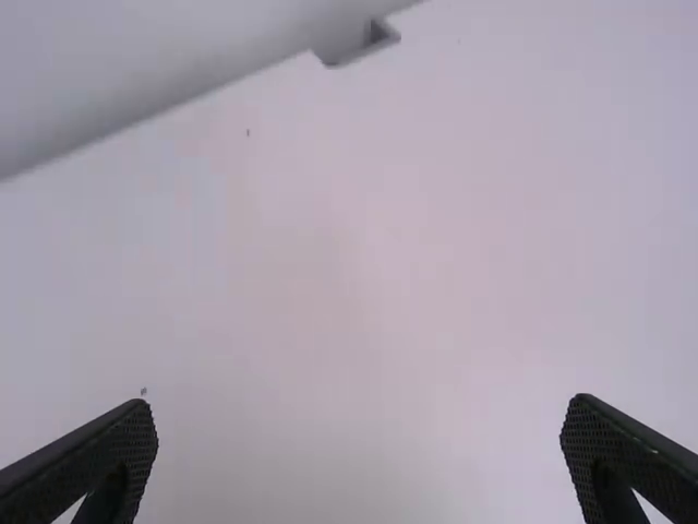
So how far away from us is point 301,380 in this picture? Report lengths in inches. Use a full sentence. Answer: The camera sees point 301,380 at a depth of 8.3 inches.
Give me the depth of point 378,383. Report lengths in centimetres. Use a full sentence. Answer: Along the camera's viewing axis, point 378,383 is 20.9 centimetres out.
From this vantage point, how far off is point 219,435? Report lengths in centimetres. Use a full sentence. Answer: Looking through the camera, point 219,435 is about 20.0 centimetres away.
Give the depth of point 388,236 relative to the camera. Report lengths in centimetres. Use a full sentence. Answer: From the lens, point 388,236 is about 24.8 centimetres away.
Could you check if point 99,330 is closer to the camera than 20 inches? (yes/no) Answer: yes
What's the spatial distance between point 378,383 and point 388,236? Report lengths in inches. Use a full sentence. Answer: The distance of point 378,383 from point 388,236 is about 3.3 inches.
